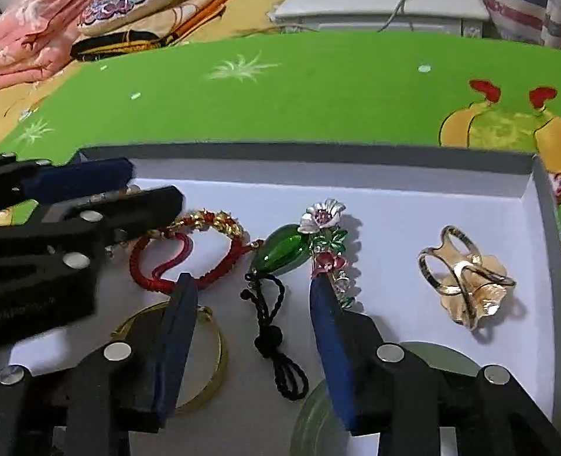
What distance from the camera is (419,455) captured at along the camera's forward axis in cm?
5.2

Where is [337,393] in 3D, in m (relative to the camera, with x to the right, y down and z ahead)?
(0.015, 0.041, 0.083)

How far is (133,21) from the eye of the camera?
849mm

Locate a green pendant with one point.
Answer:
(280, 252)

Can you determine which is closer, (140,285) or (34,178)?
(34,178)

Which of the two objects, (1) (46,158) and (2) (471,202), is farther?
(1) (46,158)

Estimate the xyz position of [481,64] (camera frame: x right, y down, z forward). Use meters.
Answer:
(0.170, -0.130, 0.243)

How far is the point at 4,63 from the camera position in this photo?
100.5 centimetres

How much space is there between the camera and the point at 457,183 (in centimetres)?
16.8

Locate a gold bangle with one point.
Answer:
(207, 360)

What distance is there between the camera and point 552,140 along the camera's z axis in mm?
182

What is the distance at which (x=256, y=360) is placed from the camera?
0.148 metres

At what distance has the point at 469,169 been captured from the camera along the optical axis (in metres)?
0.160

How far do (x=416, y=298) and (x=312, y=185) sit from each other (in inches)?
3.30

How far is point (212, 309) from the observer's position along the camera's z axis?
6.59 inches

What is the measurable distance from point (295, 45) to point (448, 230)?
10.14 inches

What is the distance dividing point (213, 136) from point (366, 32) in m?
0.188

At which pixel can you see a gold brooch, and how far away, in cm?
(467, 278), 13.4 cm

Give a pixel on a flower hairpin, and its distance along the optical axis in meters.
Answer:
[329,242], 0.164 meters

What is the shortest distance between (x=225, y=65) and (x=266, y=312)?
0.260 meters

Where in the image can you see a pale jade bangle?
[368, 448]

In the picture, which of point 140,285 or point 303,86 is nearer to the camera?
point 140,285
